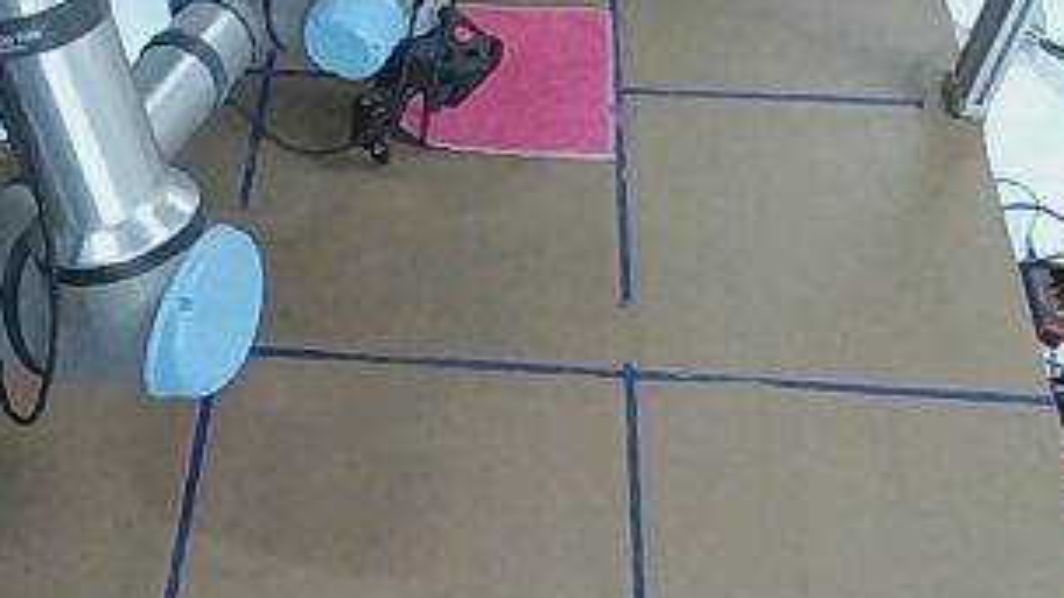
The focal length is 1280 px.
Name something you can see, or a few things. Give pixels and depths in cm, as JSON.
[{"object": "small orange connector box", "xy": [1055, 285], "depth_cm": 137.7}]
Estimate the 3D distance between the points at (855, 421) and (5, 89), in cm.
83.0
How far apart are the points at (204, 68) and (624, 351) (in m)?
0.482
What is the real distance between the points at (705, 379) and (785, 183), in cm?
29.4
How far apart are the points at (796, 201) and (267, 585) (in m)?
0.702
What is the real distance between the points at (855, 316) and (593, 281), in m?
0.260
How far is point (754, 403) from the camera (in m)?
1.216
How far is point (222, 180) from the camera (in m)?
1.374
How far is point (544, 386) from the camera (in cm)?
122.7
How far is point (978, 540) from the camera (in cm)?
113.0
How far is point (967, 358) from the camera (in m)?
1.242
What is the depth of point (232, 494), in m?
1.156
